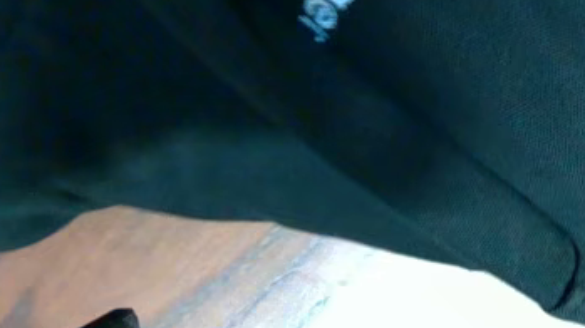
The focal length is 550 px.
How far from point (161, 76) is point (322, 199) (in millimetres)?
59

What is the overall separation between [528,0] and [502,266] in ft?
0.25

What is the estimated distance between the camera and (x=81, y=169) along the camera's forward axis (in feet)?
0.57

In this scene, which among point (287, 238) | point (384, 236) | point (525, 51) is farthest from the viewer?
point (287, 238)

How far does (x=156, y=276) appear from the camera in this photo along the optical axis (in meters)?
0.19

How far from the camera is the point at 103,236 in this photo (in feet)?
0.63

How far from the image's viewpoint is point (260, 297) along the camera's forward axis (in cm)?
19.5

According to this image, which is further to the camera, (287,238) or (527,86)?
(287,238)

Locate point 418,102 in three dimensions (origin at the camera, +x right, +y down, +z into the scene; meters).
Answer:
(0.035, -0.017, 0.147)

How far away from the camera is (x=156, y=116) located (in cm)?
16.5

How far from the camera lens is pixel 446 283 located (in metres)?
0.19

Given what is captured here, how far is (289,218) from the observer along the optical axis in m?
0.17

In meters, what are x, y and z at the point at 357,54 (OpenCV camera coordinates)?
(0.018, -0.030, 0.148)

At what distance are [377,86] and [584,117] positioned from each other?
2.24 inches

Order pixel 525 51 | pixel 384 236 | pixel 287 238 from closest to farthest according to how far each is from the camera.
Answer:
pixel 525 51 < pixel 384 236 < pixel 287 238

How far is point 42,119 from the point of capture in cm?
17.6

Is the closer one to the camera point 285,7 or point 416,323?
point 285,7

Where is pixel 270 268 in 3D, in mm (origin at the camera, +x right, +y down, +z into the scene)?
(-7, 36, 193)

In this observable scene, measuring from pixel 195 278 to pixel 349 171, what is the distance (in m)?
0.07

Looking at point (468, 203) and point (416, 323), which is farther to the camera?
point (416, 323)

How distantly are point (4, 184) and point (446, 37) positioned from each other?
0.14 m

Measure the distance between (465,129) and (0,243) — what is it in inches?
5.91

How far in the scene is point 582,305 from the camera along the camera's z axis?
0.15 metres
